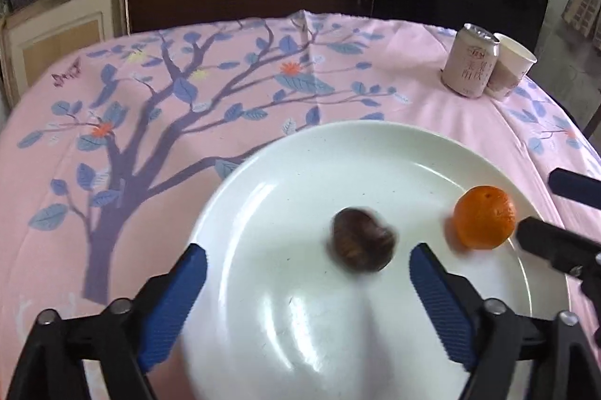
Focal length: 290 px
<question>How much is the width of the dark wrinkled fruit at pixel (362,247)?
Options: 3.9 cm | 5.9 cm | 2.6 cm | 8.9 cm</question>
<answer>3.9 cm</answer>
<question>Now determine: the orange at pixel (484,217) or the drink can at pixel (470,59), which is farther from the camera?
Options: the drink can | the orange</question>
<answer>the drink can</answer>
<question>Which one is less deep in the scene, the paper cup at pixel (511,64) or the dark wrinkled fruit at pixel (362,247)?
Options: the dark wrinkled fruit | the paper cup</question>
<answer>the dark wrinkled fruit</answer>
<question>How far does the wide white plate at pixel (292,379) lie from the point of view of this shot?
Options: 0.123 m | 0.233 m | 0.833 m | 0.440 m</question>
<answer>0.123 m</answer>
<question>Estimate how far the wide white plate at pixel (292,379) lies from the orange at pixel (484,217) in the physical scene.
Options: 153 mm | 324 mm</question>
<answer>153 mm</answer>
